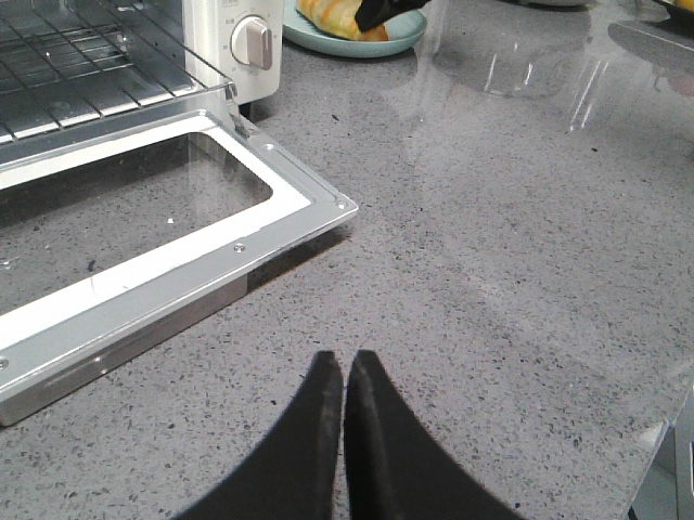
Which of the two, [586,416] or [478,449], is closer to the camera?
[478,449]

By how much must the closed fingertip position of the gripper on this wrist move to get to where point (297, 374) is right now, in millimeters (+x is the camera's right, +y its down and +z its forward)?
(-25, 38, 162)

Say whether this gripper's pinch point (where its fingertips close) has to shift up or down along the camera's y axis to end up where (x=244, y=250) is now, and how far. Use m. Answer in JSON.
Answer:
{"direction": "up", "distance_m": 0.026}

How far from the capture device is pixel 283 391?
0.270 meters

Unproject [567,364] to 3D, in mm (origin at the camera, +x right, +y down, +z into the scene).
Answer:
(124, 71, 304)

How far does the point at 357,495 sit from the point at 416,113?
0.462m

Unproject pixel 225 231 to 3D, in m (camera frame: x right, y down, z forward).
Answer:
(-0.070, -0.004, 0.303)

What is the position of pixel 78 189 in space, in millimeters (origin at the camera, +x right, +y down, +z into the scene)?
(-184, -34, 368)

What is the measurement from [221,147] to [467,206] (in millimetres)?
187

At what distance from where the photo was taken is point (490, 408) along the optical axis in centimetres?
27.6

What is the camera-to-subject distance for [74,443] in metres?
0.239

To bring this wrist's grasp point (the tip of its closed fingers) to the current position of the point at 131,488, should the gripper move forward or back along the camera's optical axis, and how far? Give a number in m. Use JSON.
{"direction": "forward", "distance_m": 0.112}

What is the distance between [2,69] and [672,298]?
507 millimetres

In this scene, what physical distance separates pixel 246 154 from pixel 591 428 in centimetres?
26.0

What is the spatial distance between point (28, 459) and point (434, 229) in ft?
0.884

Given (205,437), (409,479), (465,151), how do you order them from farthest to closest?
1. (465,151)
2. (205,437)
3. (409,479)

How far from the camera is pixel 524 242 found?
38.3 centimetres

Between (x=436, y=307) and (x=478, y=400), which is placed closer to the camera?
(x=478, y=400)

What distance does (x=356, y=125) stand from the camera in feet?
1.586

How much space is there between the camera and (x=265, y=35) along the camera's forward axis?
0.387 metres

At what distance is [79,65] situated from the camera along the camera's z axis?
0.426 m

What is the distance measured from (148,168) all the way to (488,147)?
28.6cm

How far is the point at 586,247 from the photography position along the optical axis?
38.6cm

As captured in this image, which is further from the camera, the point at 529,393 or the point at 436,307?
the point at 436,307

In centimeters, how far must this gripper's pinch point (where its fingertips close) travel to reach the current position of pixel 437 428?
16.6

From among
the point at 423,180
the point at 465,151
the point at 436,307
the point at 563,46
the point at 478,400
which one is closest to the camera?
the point at 478,400

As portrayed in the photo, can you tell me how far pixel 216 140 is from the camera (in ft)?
1.216
